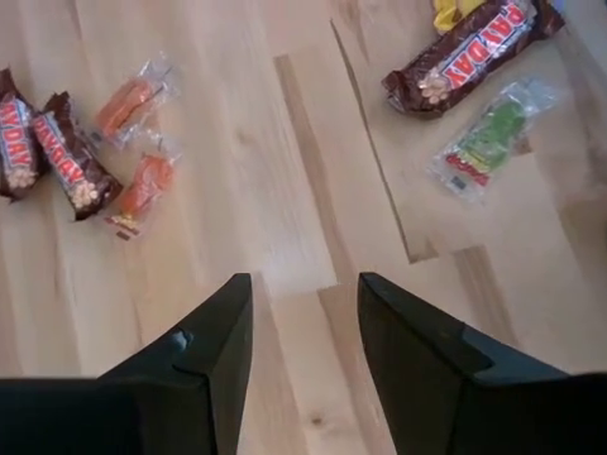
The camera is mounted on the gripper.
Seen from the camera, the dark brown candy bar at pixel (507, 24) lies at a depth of twenty-three centimetres.
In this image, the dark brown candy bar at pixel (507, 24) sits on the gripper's right.
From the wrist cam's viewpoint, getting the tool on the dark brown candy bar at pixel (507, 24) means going up.
